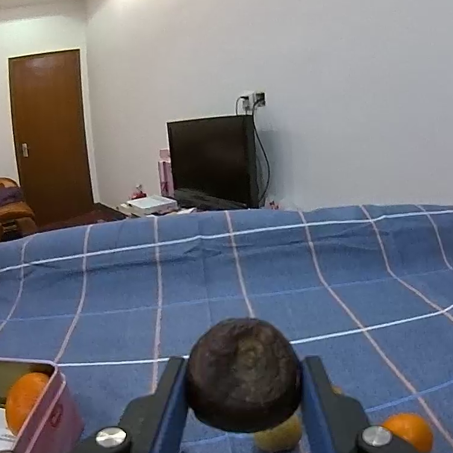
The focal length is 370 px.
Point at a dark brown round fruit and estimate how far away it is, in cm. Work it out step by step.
Pixel: (242, 366)
Endpoints: (243, 318), (243, 432)
Size in pixels = 432 − 318 = 114 px
True size ≈ 3.6 cm
Distance from the camera = focal length × true size / size in pixels = 370 × 3.6 / 114 = 11.7 cm
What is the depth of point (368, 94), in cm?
117.0
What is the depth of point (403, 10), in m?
0.918
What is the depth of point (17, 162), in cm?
345.5
